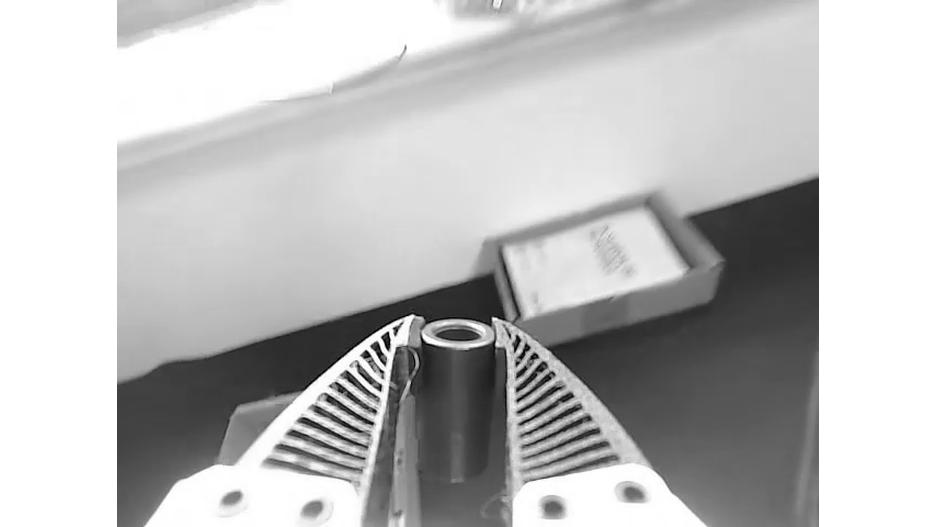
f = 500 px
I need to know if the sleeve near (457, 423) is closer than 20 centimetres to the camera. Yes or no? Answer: yes
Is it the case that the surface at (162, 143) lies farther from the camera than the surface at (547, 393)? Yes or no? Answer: yes
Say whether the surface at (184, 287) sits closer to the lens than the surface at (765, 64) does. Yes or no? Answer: no
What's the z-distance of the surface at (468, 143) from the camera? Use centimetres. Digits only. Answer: 43
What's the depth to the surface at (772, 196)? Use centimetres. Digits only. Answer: 51
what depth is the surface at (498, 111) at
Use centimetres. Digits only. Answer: 42
